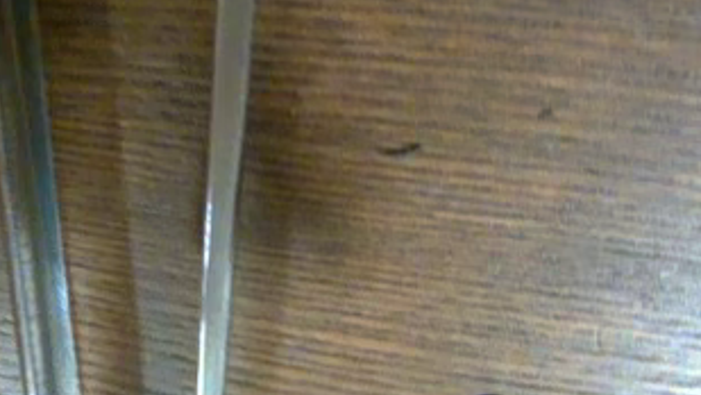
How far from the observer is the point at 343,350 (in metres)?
0.12

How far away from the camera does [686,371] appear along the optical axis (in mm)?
121

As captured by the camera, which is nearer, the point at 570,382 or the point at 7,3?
the point at 7,3

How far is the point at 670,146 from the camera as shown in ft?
0.36

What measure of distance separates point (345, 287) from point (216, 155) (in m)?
0.03

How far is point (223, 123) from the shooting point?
0.356 ft

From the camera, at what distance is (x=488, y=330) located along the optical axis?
12.0 centimetres

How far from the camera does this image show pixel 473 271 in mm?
116

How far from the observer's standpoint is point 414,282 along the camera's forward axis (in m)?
0.12

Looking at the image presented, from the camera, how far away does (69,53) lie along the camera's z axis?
105mm

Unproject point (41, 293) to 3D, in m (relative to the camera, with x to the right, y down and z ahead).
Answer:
(-0.052, 0.016, 0.119)

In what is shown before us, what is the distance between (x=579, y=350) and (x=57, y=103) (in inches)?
3.53

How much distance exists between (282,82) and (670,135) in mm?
55

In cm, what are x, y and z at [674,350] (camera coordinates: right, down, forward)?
(5.0, 2.4, 12.0)

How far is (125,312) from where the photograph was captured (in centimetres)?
12.0

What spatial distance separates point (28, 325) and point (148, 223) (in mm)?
30

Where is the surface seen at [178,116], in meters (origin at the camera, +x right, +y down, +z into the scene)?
(-0.026, -0.012, 0.108)

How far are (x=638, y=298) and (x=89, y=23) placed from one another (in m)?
0.09

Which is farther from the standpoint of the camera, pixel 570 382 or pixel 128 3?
pixel 570 382

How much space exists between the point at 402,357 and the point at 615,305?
1.32 inches
